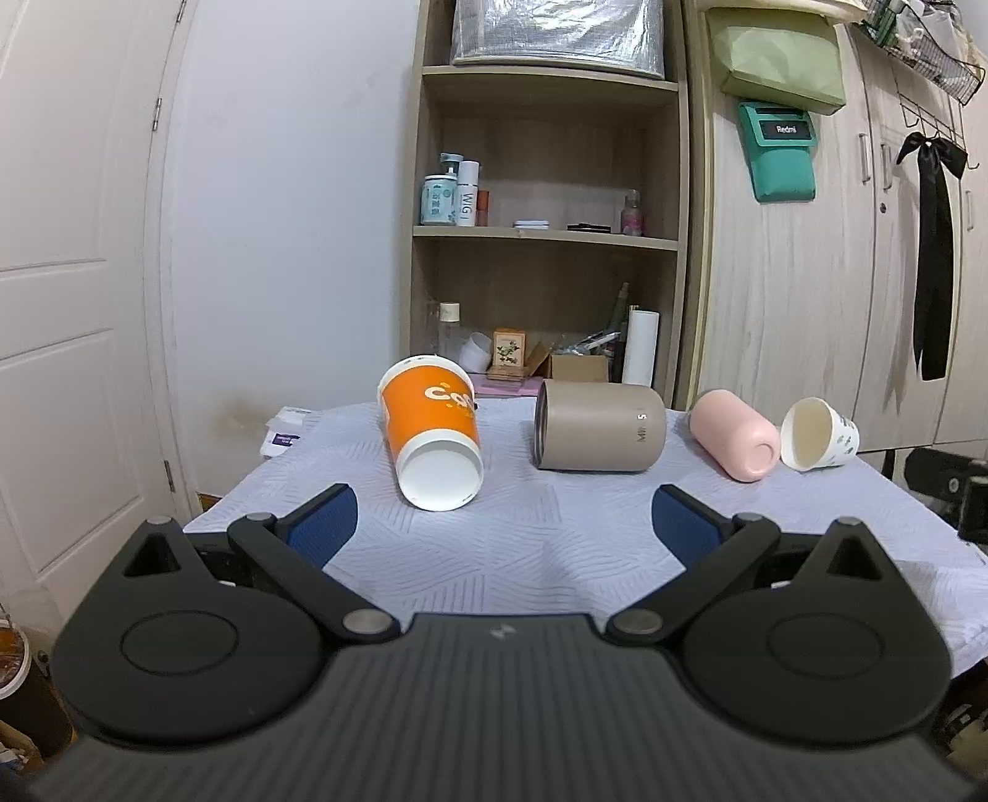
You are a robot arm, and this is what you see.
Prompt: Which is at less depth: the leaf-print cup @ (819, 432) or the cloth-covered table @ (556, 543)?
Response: the cloth-covered table

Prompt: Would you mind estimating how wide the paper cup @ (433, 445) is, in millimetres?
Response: roughly 70 millimetres

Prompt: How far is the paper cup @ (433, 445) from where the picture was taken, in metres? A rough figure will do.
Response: roughly 0.30 metres

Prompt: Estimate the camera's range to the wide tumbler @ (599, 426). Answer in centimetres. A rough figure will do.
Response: roughly 36 centimetres

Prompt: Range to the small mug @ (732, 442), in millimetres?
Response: roughly 364 millimetres

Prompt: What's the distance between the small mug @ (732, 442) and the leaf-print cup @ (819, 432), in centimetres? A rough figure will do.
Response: roughly 11 centimetres

